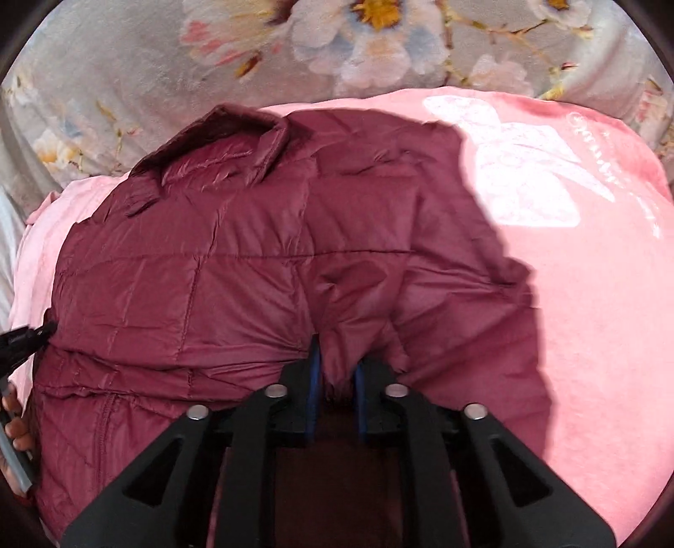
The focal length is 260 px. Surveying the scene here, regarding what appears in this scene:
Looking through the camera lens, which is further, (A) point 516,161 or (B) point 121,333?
(A) point 516,161

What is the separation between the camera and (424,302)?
11.1cm

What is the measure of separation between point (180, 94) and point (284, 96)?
169mm

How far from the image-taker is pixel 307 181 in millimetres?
161

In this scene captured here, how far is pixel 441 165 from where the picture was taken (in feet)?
0.474

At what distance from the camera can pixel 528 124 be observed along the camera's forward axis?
251 millimetres

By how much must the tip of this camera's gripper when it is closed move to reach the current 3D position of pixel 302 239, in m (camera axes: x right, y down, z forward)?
(-0.019, -0.055, 0.008)

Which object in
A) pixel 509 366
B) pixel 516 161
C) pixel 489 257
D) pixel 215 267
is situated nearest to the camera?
pixel 509 366

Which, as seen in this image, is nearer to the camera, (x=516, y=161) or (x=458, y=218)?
(x=458, y=218)

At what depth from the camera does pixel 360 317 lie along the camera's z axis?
10.8cm

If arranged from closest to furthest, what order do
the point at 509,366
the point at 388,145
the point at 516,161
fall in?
the point at 509,366 → the point at 388,145 → the point at 516,161

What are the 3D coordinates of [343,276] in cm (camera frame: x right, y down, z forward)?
(0.3, 0.1, 12.0)

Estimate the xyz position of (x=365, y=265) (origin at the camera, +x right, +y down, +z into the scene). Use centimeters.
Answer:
(1.3, -0.4, 12.0)

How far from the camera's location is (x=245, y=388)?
107 millimetres

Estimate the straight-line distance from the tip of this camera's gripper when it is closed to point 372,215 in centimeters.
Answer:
6.9

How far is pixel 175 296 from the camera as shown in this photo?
132 millimetres

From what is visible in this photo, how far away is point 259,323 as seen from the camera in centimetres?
11.9

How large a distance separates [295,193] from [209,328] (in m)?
0.095

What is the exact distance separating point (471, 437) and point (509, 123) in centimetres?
37.8

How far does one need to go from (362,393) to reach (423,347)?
1.46 inches

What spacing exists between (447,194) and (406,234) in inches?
1.55

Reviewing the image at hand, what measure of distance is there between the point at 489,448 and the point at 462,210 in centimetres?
11.7

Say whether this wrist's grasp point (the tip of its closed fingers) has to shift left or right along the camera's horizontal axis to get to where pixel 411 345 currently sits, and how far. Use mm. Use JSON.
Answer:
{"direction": "right", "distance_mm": 31}

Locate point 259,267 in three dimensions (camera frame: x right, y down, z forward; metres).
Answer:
(-0.041, -0.003, 0.134)

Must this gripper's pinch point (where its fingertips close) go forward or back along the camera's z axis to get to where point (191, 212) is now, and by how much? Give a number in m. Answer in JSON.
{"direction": "forward", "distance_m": 0.040}

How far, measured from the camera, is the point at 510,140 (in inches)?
8.74

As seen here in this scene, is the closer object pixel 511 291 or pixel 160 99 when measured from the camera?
pixel 511 291
